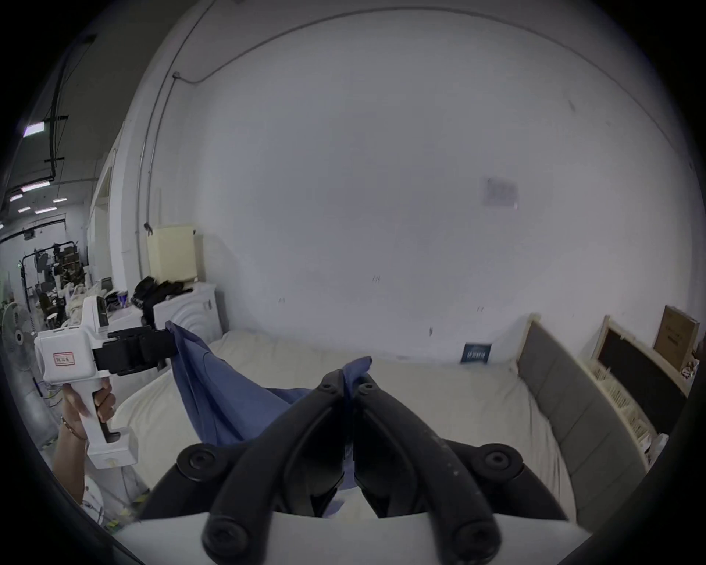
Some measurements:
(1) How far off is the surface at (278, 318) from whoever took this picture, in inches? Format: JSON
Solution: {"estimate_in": 55.7}
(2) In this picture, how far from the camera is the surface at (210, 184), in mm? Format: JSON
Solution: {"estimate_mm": 1363}
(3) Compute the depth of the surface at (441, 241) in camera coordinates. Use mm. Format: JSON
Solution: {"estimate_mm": 1020}
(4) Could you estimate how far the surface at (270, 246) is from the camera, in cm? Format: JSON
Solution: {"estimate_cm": 131.0}
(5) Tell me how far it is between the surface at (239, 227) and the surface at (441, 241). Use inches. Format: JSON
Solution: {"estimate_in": 53.1}
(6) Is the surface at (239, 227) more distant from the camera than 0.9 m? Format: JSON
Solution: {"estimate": true}
